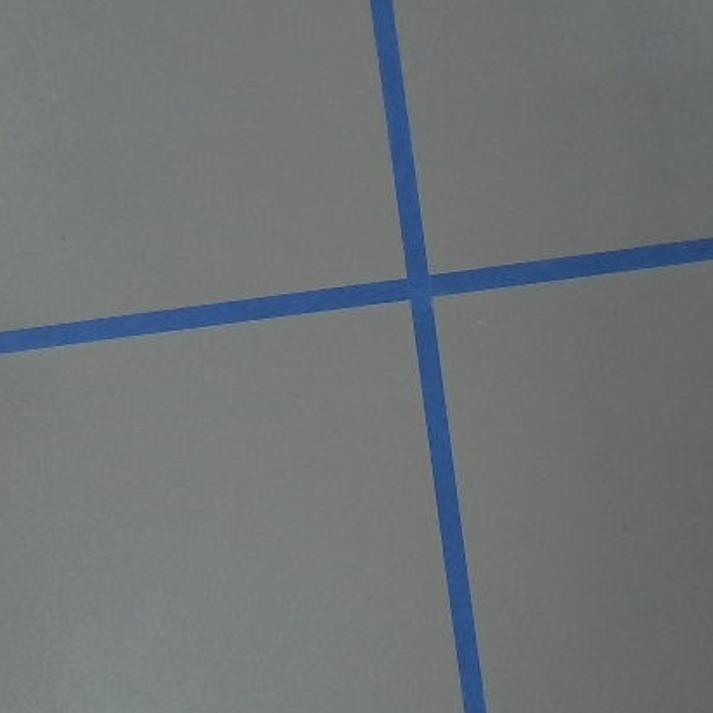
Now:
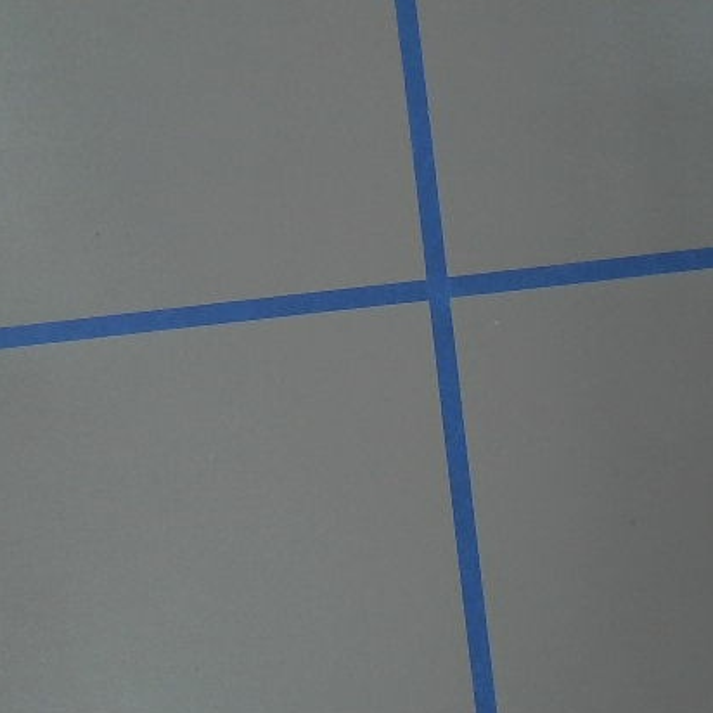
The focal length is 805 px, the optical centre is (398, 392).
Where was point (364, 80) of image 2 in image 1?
[338, 69]
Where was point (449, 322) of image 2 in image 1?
[431, 322]
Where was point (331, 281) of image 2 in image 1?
[308, 281]
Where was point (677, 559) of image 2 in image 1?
[671, 563]
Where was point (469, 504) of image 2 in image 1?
[456, 510]
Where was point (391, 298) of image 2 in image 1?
[371, 298]
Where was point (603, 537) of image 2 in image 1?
[594, 541]
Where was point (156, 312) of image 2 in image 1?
[127, 317]
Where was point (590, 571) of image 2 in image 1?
[582, 577]
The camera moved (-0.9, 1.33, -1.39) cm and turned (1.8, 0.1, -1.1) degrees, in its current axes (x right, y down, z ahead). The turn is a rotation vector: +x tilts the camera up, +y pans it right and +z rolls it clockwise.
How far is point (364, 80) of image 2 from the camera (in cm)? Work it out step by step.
In image 1: (338, 69)
Lens distortion: small
Corrected for the turn = (338, 69) rotated by (-1.8, -0.1, 1.1) degrees = (343, 97)
Disparity in x = 343 - 364 = -21 px
Pixels from centre = 343 - 398 = -55 px
Depth = (focal length · move right - pixels from centre · move ahead) / disparity = (805 · (-0.9) - (-55) · (-1.39)) / (-21) = (-724.5 - 76.45) / (-21) = -800.95 / (-21) = 38.1 cm
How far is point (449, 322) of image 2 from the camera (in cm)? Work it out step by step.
In image 1: (431, 322)
Lens distortion: small
Corrected for the turn = (431, 322) rotated by (-1.8, -0.1, 1.1) degrees = (431, 348)
Disparity in y = 348 - 322 = 26 px
Pixels from centre = 348 - 392 = -44 px
Depth = (focal length · move down - pixels from centre · move ahead) / disparity = (805 · 1.33 - (-44) · (-1.39)) / 26 = (1070.65 - 61.16) / 26 = 1009.49 / 26 = 38.8 cm
